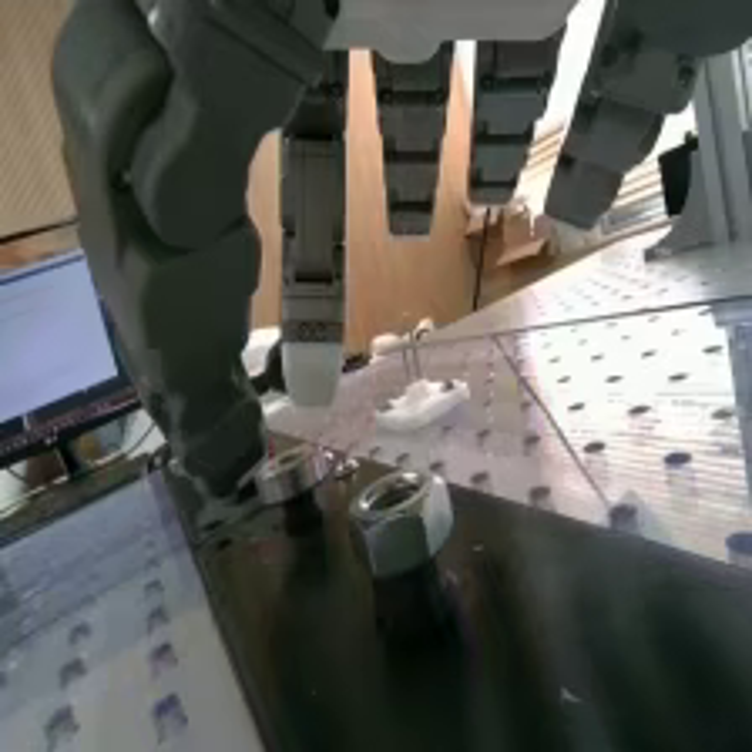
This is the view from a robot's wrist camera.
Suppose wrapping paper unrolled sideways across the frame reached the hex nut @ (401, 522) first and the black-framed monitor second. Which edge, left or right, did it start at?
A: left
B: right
B
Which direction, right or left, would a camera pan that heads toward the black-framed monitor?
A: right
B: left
B
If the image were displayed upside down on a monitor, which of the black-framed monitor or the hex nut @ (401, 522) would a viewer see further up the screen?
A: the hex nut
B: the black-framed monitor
A
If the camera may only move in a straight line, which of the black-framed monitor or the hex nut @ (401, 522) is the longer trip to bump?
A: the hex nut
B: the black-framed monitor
B
